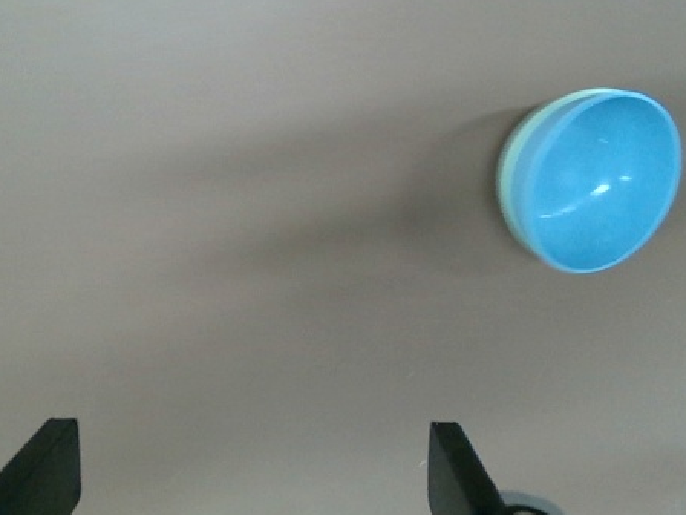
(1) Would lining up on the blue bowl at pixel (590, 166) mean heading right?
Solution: yes
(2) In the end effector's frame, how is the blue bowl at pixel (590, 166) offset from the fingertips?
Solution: 245 mm right, 70 mm up and 312 mm forward
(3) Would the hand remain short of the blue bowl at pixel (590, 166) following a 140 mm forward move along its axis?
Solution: yes
